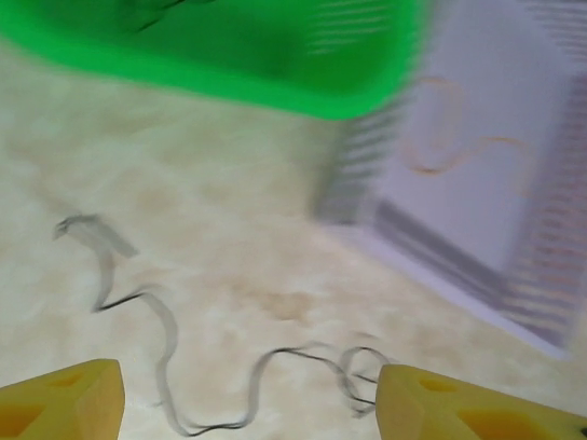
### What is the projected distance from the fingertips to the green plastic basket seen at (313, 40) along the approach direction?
about 0.287 m

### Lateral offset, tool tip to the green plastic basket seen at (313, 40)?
right 0.048 m

